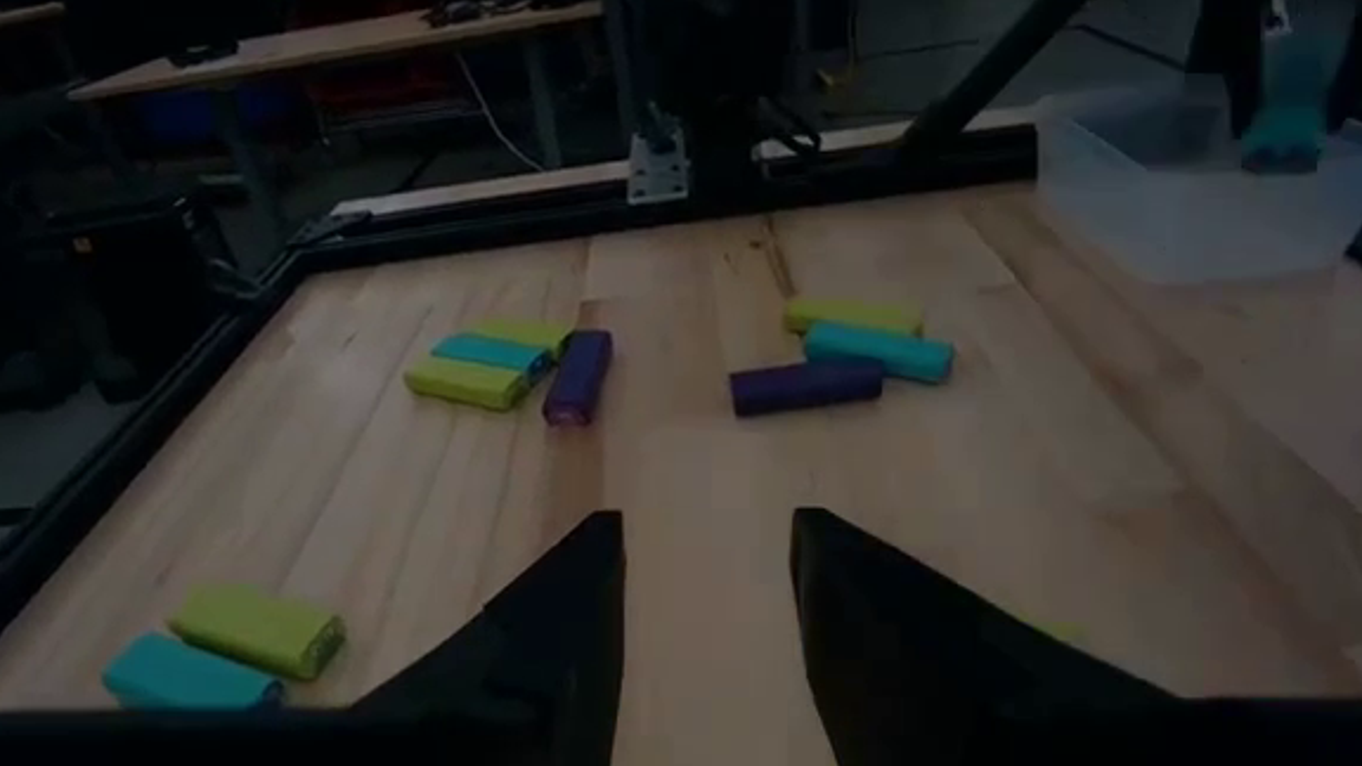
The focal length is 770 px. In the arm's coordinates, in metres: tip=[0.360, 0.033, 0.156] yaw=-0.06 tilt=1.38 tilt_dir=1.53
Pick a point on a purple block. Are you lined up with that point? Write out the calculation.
Purple block: pixel (571, 403)
Spot straight below the gripper: below the image
Offset right in the image: about -0.065 m
Offset up in the image: about 0.268 m
Image right, in the arm's axes = (cos(yaw), sin(yaw)) = (cos(-0.06), sin(-0.06)) = (0.998, -0.060)
Image up, in the arm's axes = (-sin(yaw), cos(yaw)) = (0.060, 0.998)
Move = offset right * image right + offset up * image up = -0.065 * (0.998, -0.060) + 0.268 * (0.060, 0.998) = (-0.049, 0.271) m
New position = tip + move = (0.360, 0.033) + (-0.049, 0.271) = (0.311, 0.304) m
Distance to move = sqrt((-0.049)^2 + 0.271^2) = 0.275 m
Lined up (within 0.02 m)? 0.275 >= 0.02, so no
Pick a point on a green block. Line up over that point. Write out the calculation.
Green block: pixel (275, 632)
Spot straight below the gripper: below the image
Offset right in the image: about -0.176 m
Offset up in the image: about 0.131 m
Image right, in the arm's axes = (cos(yaw), sin(yaw)) = (cos(-0.06), sin(-0.06)) = (0.998, -0.060)
Image up, in the arm's axes = (-sin(yaw), cos(yaw)) = (0.060, 0.998)
Move = offset right * image right + offset up * image up = -0.176 * (0.998, -0.060) + 0.131 * (0.060, 0.998) = (-0.168, 0.141) m
New position = tip + move = (0.360, 0.033) + (-0.168, 0.141) = (0.192, 0.174) m
Distance to move = sqrt((-0.168)^2 + 0.141^2) = 0.219 m
Lined up already (within 0.02 m)? 0.219 >= 0.02, so no
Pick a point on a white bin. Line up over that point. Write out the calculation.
White bin: pixel (1190, 218)
Spot straight below the gripper: below the image
Offset right in the image: about 0.281 m
Offset up in the image: about 0.325 m
Image right, in the arm's axes = (cos(yaw), sin(yaw)) = (cos(-0.06), sin(-0.06)) = (0.998, -0.060)
Image up, in the arm's axes = (-sin(yaw), cos(yaw)) = (0.060, 0.998)
Move = offset right * image right + offset up * image up = 0.281 * (0.998, -0.060) + 0.325 * (0.060, 0.998) = (0.300, 0.307) m
New position = tip + move = (0.360, 0.033) + (0.300, 0.307) = (0.660, 0.340) m
Distance to move = sqrt(0.300^2 + 0.307^2) = 0.429 m
Lined up already (within 0.02 m)? 0.429 >= 0.02, so no
